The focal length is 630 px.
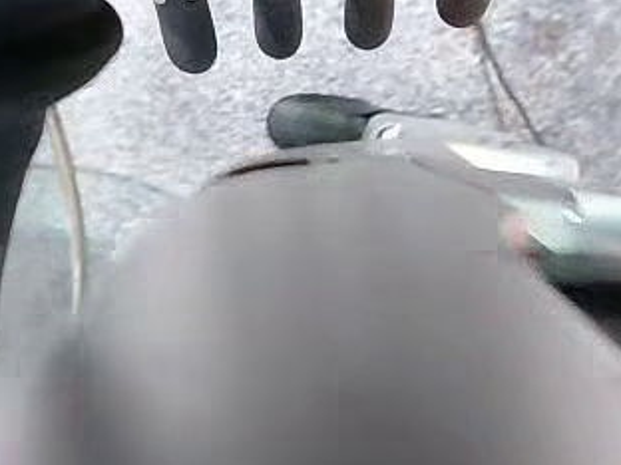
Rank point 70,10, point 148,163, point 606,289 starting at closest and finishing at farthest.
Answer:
point 70,10 → point 606,289 → point 148,163

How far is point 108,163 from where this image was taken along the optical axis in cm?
66.3

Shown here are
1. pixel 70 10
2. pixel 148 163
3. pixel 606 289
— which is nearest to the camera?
pixel 70 10

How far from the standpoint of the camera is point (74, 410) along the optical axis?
111 millimetres

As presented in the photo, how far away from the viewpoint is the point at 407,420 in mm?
104

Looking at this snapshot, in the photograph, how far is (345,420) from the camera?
105 millimetres

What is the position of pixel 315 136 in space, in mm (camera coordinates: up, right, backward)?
(95, 4, -616)

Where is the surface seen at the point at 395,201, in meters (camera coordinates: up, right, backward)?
(0.008, 0.021, -0.158)

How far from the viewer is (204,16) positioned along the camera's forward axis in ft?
0.46

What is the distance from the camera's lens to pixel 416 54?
0.63 meters

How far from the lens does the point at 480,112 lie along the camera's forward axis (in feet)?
2.09

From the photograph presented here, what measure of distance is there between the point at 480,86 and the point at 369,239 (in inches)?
21.05

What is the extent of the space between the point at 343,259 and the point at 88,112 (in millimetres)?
585

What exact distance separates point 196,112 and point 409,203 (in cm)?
52.6

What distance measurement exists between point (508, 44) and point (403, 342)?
577 millimetres

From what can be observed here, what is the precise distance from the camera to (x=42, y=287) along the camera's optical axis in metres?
0.69

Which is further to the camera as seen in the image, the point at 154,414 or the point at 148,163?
the point at 148,163

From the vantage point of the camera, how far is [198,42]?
0.15m

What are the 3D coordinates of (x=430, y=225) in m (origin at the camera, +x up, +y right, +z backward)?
(0.002, 0.028, -0.148)

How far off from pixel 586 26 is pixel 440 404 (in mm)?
616

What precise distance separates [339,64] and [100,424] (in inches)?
22.36
